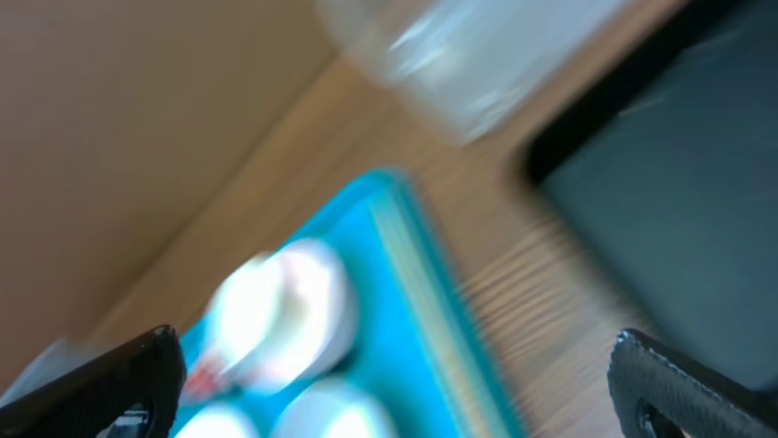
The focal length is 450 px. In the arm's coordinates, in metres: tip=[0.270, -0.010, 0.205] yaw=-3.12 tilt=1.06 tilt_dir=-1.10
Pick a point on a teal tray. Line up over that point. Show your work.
Teal tray: at (418, 361)
Spot straight below the gripper: (633, 392)
Gap right in the image ≈ -0.145 m
Gap up in the image ≈ 0.025 m
Image right, in the arm's axes = (cos(yaw), sin(yaw)) = (cos(-3.12), sin(-3.12)) = (-1.000, -0.022)
Image up, in the arm's axes = (-sin(yaw), cos(yaw)) = (0.022, -1.000)
Move = gap right × image right + gap up × image up = -0.145 × (-1.000, -0.022) + 0.025 × (0.022, -1.000) = (0.146, -0.022) m
Goal = tip + move = (0.270, -0.010) + (0.146, -0.022) = (0.416, -0.032) m
Distance to move = √(0.146² + (-0.022)²) = 0.148 m
Lined up already (within 0.02 m)? 0.148 ≥ 0.02, so no
